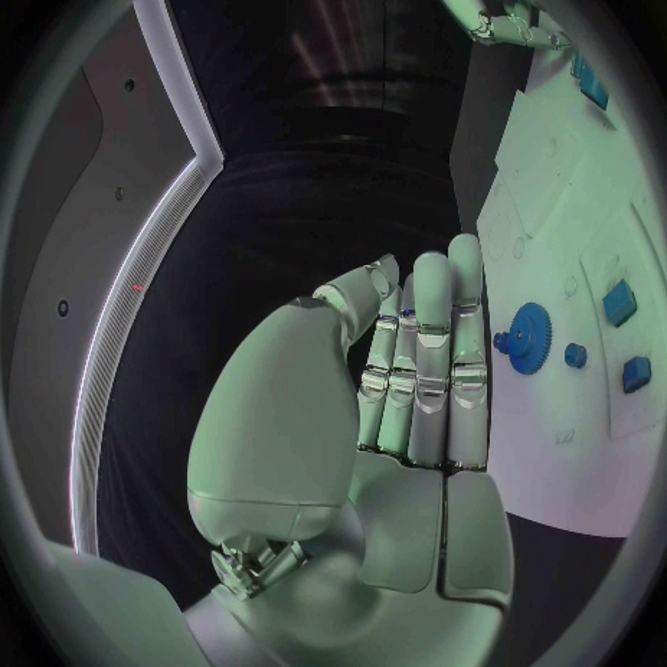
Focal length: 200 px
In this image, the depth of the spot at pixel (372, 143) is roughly 102 cm.
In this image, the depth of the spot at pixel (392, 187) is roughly 87 cm.
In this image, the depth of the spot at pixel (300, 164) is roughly 109 cm.
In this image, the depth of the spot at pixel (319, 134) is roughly 108 cm.
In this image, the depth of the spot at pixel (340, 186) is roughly 94 cm.
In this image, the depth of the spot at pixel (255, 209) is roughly 104 cm.
